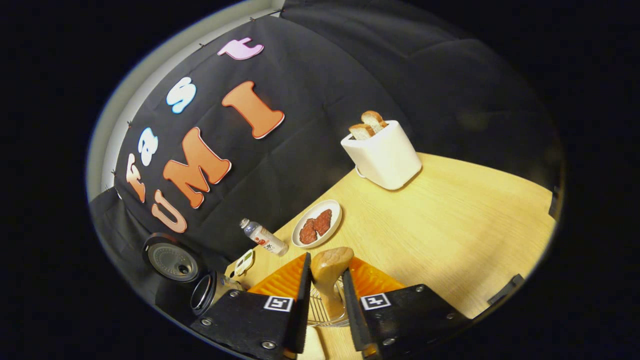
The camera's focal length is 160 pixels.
For my depth test, please say which of pixel column 368, row 199 and pixel column 266, row 180 is the farther object. pixel column 266, row 180
Between pixel column 351, row 129 and pixel column 248, row 185, what's closest to the camera? pixel column 351, row 129
What is the true 3D distance from pixel column 420, row 85 to pixel column 252, row 254, in centimetres? Digits only. 112.2
Find the distance between pixel column 420, row 85 and the camera. I need it in centimetres. Digits only. 42.8
Compare the depth of pixel column 252, row 254 and pixel column 212, row 112. Which is farther? pixel column 252, row 254
